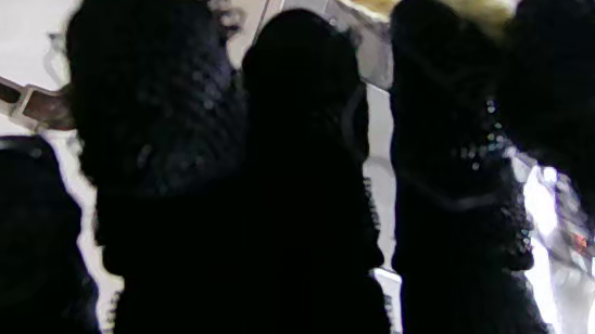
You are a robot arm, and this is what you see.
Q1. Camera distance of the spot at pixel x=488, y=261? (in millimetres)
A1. Close to 117 millimetres.

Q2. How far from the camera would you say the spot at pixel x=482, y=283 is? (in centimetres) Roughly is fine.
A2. Looks like 12 centimetres.

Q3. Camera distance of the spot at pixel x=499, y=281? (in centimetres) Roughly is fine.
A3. The spot at pixel x=499, y=281 sits about 12 centimetres away.

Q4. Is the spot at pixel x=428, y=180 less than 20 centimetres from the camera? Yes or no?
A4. yes

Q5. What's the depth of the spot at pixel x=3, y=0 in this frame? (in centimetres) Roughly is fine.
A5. It's about 46 centimetres away.

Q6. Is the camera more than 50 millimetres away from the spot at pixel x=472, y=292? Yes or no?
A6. yes

